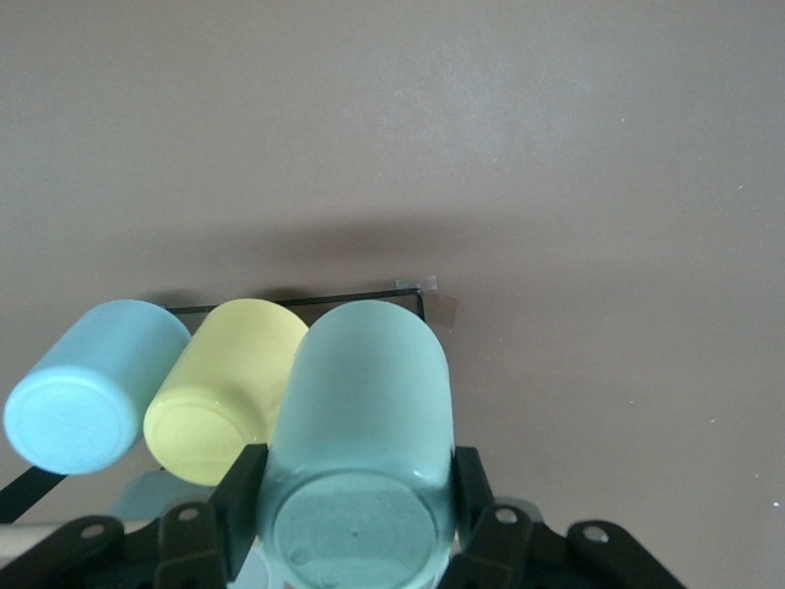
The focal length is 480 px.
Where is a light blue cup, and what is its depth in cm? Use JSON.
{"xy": [356, 500], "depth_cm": 12.6}
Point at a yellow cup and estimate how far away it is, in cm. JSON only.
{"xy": [216, 404], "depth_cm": 21.5}
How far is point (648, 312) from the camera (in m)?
0.35
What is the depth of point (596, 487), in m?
0.40
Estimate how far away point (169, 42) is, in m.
0.32
